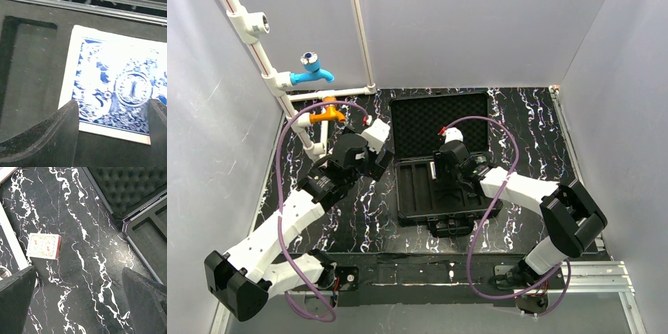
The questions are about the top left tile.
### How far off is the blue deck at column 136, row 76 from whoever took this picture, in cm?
I'd say 15.1 centimeters.

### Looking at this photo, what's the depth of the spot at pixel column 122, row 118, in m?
It's about 0.155 meters away.

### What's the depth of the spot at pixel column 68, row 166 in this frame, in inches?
4.7 inches or so.

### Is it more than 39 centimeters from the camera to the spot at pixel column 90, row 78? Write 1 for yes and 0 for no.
0

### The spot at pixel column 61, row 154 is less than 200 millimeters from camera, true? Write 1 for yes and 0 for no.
1

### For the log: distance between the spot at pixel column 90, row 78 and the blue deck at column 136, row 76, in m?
Somewhere around 0.030 meters.

